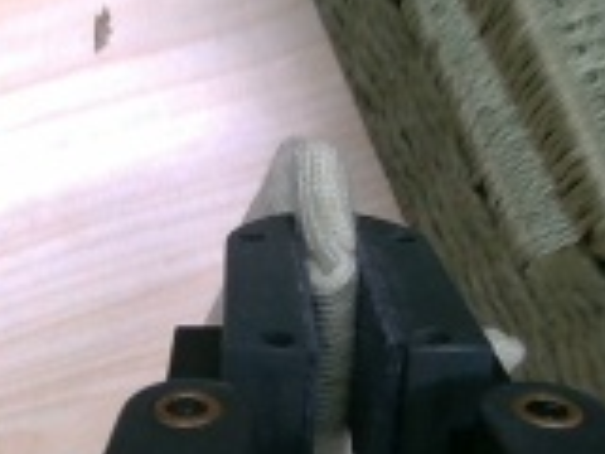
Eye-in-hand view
From where this photo was taken, how far away is point (255, 32)?
a: 58.8 cm
b: 29.1 cm
c: 14.4 cm
b
Depth estimate for point (387, 213), please.
a: 16.2 cm
b: 82.5 cm
c: 27.9 cm
d: 48.0 cm
c
Check if point (603, 100) is closer to camera than point (519, 323).
a: No
b: Yes
a
Any idea how far point (387, 213) is from point (35, 221)?
a: 17.8 cm
b: 26.9 cm
c: 11.7 cm
c
Camera distance of point (285, 85)?
a: 136.0 cm
b: 62.5 cm
c: 28.8 cm
c
